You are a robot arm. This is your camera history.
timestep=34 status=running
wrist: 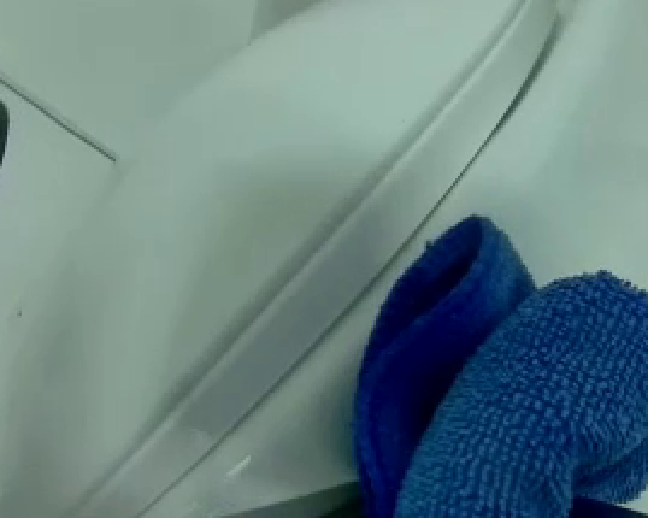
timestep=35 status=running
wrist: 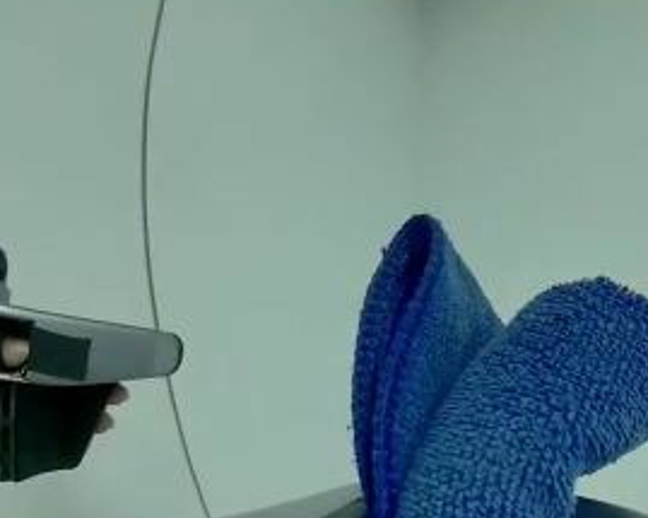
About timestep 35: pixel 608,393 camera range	55mm
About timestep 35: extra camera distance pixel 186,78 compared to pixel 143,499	135mm
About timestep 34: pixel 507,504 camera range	52mm
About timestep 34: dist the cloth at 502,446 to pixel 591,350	27mm
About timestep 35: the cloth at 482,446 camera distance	58mm
